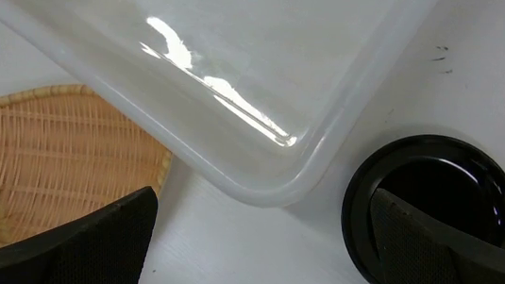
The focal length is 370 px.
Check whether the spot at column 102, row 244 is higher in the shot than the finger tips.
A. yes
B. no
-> B
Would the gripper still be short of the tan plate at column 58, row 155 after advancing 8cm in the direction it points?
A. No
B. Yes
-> B
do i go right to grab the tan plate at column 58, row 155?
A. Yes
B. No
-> B
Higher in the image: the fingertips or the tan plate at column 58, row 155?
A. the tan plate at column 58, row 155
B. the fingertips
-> A
